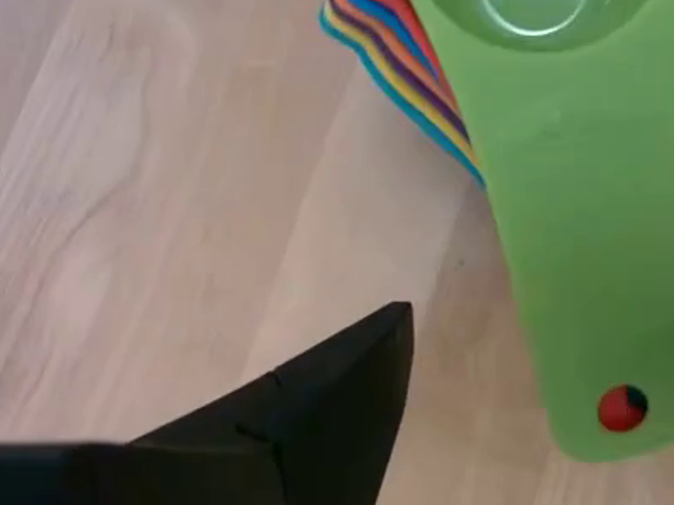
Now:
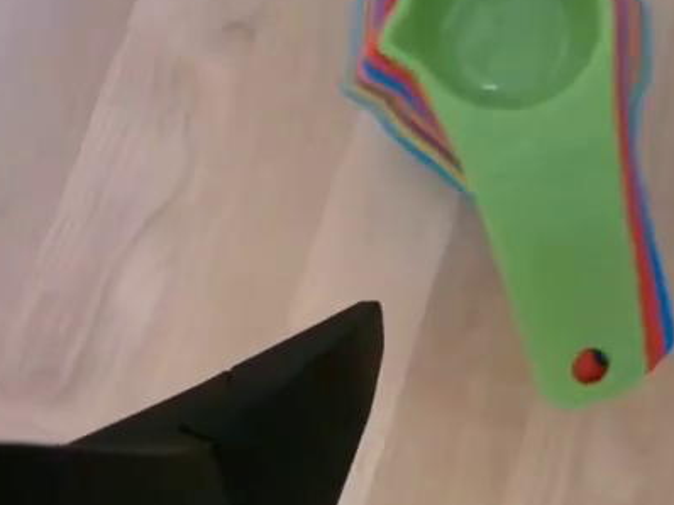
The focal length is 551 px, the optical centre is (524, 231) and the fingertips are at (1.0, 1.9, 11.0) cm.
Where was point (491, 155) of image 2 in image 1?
[509, 110]
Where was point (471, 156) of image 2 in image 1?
[482, 111]
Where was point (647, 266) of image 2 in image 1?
out of view
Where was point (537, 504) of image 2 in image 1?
out of view
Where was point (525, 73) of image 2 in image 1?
[561, 10]
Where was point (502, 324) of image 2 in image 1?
[512, 343]
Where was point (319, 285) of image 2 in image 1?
[294, 294]
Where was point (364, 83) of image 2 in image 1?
[348, 14]
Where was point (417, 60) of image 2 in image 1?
out of view
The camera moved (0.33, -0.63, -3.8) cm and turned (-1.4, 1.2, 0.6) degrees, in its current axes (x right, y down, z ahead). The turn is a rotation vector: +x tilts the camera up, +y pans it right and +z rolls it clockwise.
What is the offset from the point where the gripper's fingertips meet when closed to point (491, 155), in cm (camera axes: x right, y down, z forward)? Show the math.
Same point in image 1: (509, 110)
Lens distortion: small
Without the rotation = (509, 110) rotated by (1.4, -1.2, -0.6) degrees = (496, 96)
Disparity in y = 96 - 155 = -59 px
Pixels from centre = 96 - 231 = -135 px
Depth = (focal length * move down - pixels from centre * move ahead) / disparity = (551 * (-0.63) - (-135) * (-3.8)) / (-59) = (-347.13 - 513) / (-59) = -860.13 / (-59) = 14.6 cm
Right of the camera = (x - centre x) * depth / focal length = (491 - 524) * 14.6 / 551 = -0.9 cm
Down from the camera = (y - centre y) * depth / focal length = (155 - 231) * 14.6 / 551 = -2.0 cm
From the fingertips = (right, down, depth) - fingertips = (-0.9, -2.0, 14.6) - (1.0, 1.9, 11.0) = (-1.9, -3.9, 3.6) cm
If I closed now, would that point be between the fingertips? no
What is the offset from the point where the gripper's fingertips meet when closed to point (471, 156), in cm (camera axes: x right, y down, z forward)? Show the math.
Same point in image 1: (482, 111)
Lens distortion: small
Without the rotation = (482, 111) rotated by (1.4, -1.2, -0.6) degrees = (469, 97)
Disparity in y = 97 - 156 = -59 px
Pixels from centre = 97 - 231 = -134 px
Depth = (focal length * move down - pixels from centre * move ahead) / disparity = (551 * (-0.63) - (-134) * (-3.8)) / (-59) = (-347.13 - 509.2) / (-59) = -856.33 / (-59) = 14.5 cm
Right of the camera = (x - centre x) * depth / focal length = (471 - 524) * 14.5 / 551 = -1.4 cm
Down from the camera = (y - centre y) * depth / focal length = (156 - 231) * 14.5 / 551 = -2.0 cm
From the fingertips = (right, down, depth) - fingertips = (-1.4, -2.0, 14.5) - (1.0, 1.9, 11.0) = (-2.4, -3.9, 3.5) cm
If I closed now, would that point be between the fingertips? no
